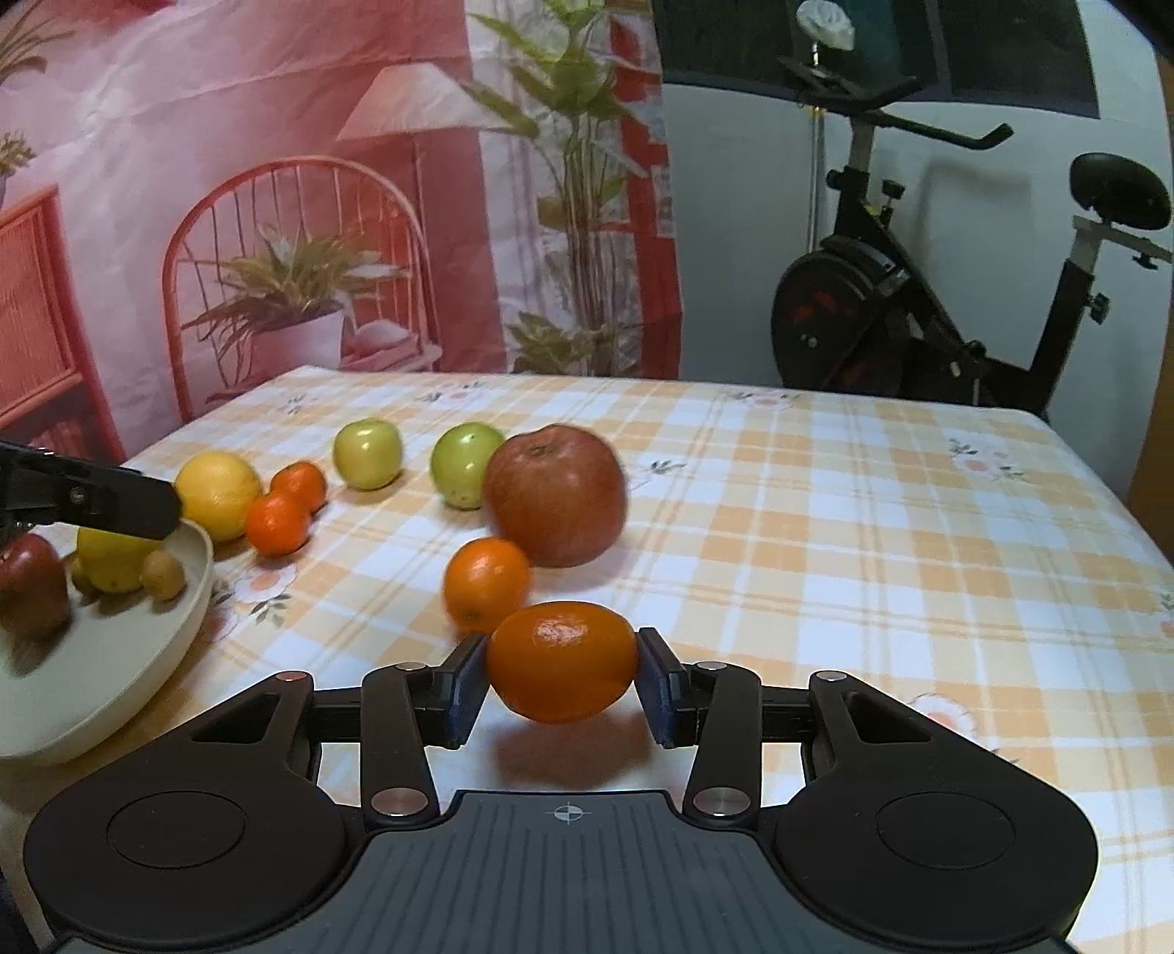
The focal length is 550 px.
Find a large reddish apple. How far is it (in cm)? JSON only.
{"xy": [556, 488], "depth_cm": 22.3}
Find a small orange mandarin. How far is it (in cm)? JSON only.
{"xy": [279, 518], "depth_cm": 27.0}
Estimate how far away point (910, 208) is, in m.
1.050
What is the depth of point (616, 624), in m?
0.133
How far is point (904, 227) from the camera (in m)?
1.095
